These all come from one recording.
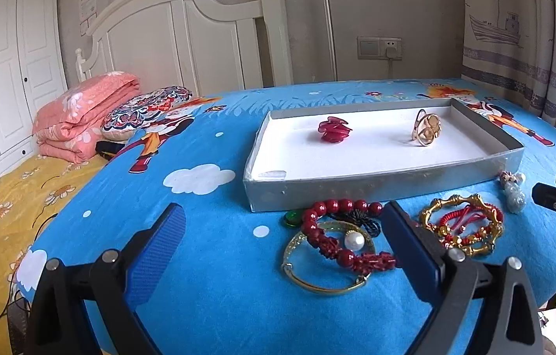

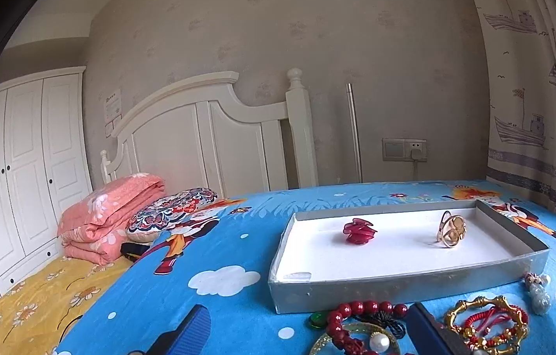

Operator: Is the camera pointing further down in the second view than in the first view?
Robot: no
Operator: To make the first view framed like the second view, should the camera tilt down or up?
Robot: up
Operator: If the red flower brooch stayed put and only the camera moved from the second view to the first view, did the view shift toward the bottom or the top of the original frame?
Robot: the bottom
